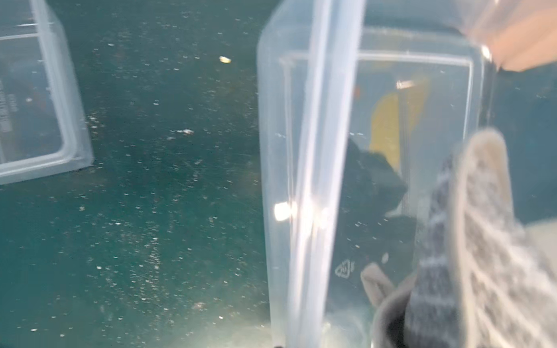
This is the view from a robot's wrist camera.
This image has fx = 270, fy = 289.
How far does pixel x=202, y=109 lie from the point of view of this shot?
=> Roughly 25.9 cm from the viewpoint.
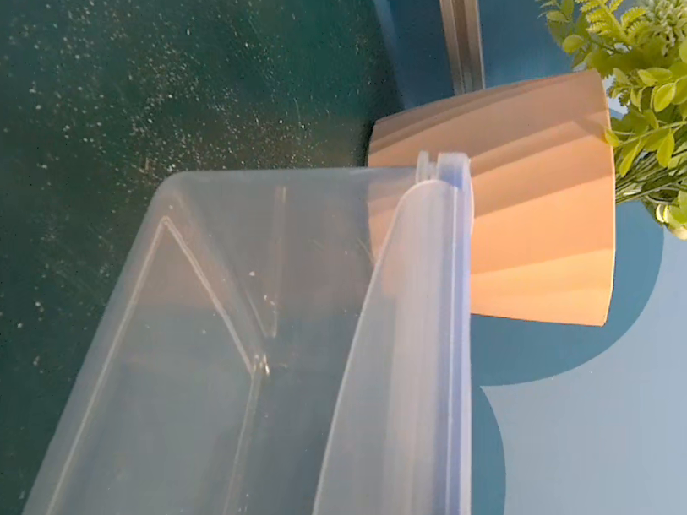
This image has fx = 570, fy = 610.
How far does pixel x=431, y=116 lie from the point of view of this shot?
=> Roughly 43.3 cm from the viewpoint.
